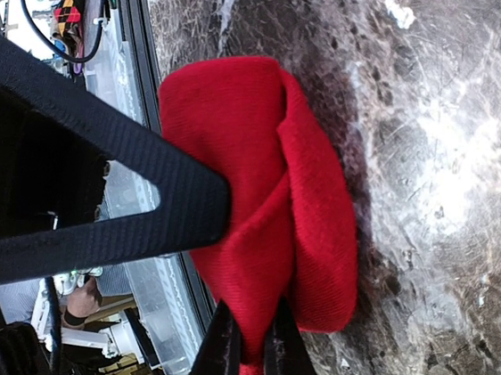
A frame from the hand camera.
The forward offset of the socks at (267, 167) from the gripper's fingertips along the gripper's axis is 1cm.
